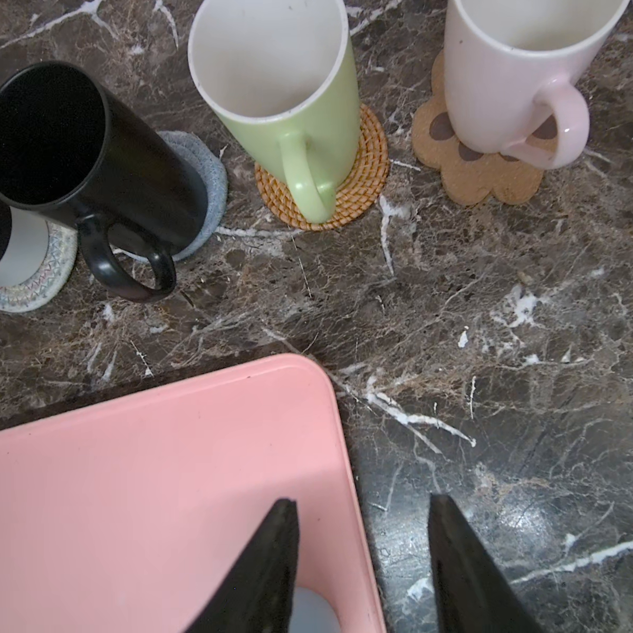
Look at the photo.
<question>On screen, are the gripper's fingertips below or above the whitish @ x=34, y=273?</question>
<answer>Below</answer>
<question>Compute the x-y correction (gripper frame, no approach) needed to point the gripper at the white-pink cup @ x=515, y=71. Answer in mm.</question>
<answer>Right 70 millimeters and up 109 millimeters</answer>
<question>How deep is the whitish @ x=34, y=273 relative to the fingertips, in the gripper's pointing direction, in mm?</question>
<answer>211 millimeters</answer>
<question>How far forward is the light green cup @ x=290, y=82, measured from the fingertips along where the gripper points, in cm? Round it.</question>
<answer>22 centimeters</answer>
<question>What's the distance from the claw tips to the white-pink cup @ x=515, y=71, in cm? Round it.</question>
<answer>19 centimeters</answer>
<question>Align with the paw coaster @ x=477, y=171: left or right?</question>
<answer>Right</answer>
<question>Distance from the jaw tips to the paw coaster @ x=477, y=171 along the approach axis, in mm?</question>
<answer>215 millimeters</answer>
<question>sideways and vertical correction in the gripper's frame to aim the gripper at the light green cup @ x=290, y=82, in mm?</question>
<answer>Left 51 millimeters and up 112 millimeters</answer>
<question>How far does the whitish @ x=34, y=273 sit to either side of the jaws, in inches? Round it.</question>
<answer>Left 11 inches</answer>
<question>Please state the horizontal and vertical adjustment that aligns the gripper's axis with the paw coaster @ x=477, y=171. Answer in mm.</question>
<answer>Right 82 millimeters and up 59 millimeters</answer>
